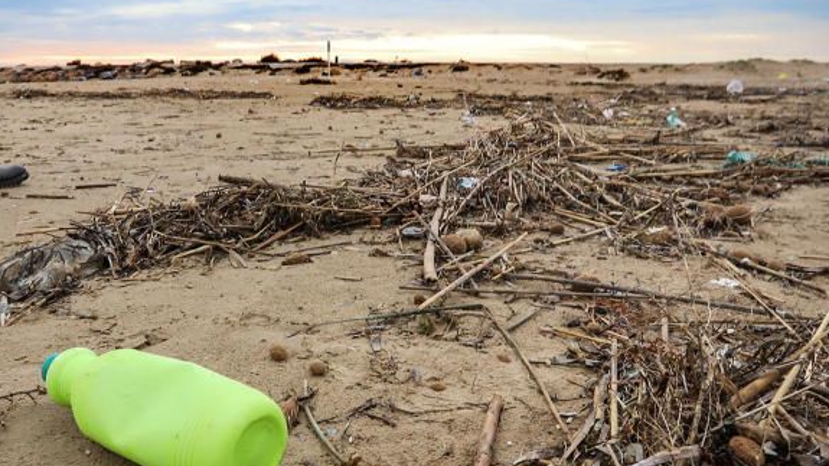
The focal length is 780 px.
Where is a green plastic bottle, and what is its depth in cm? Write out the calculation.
Position in the image: (173, 417)
Endpoints: (41, 365), (280, 463)
Size in the image = √((280 - 41)² + (463 - 365)²) = 258 px
Actual size ≈ 26.3 cm
Depth = focal length · actual size / size in the image = 780 · 26.3 / 258 = 79.5 cm
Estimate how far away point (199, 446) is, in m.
0.742
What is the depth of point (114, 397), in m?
0.843
